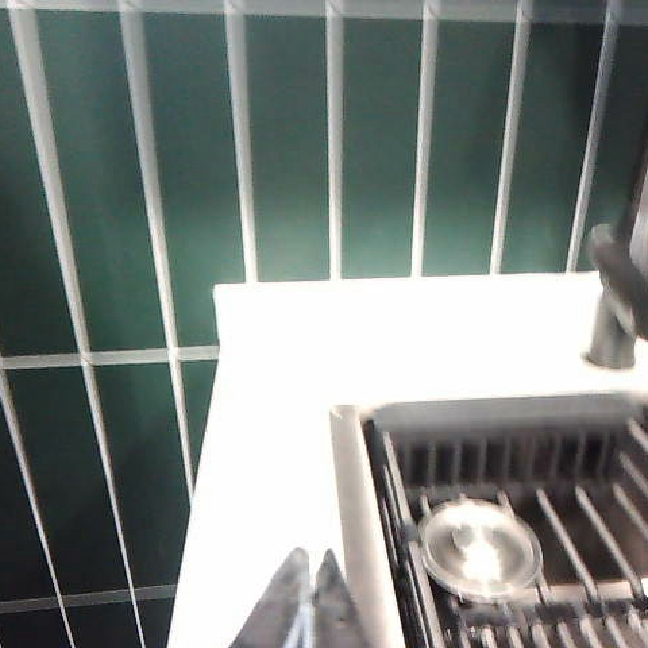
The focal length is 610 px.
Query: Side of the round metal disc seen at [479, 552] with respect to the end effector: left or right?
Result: The answer is right.
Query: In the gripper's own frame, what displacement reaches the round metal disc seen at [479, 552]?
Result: It's 7.9 cm right, 25.5 cm down and 22.4 cm forward.
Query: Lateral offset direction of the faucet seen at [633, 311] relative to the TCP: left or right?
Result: Right.
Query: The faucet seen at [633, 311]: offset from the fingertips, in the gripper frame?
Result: In the end effector's own frame, reaching the faucet seen at [633, 311] takes a move of 20.2 cm right, 13.5 cm down and 34.7 cm forward.
